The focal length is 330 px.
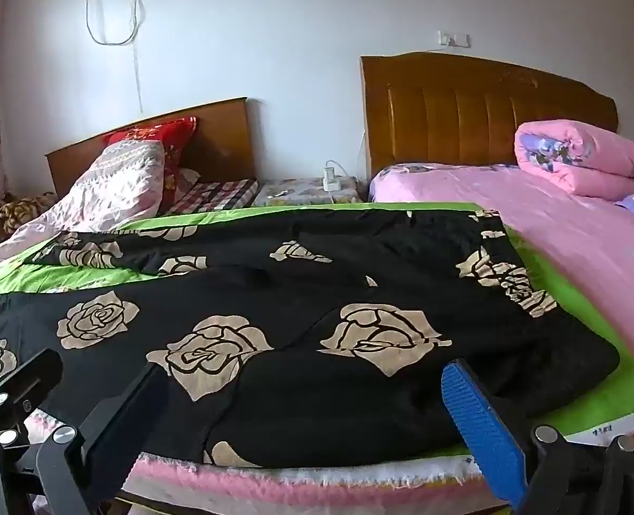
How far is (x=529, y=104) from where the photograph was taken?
1400mm

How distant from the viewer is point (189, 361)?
260 millimetres

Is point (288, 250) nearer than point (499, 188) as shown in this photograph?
Yes

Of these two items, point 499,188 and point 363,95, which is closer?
point 499,188

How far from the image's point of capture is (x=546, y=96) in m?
1.380

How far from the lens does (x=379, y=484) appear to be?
168mm

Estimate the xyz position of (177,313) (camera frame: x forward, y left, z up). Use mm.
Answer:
(345, 158, -62)

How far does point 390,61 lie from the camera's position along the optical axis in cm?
142.2

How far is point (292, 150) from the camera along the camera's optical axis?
67.44 inches

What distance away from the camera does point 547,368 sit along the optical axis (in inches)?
8.62

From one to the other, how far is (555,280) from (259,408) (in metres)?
0.398

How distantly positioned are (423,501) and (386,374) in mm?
99

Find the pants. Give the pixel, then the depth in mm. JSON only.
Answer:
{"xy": [283, 310], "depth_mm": 338}

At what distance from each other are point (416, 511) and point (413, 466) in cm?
3.5

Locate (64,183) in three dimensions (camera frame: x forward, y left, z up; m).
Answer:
(1.715, 1.694, 0.526)

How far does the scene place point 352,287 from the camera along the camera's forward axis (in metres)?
0.361

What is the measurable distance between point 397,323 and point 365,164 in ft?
5.110

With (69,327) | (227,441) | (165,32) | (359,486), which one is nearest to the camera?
(359,486)
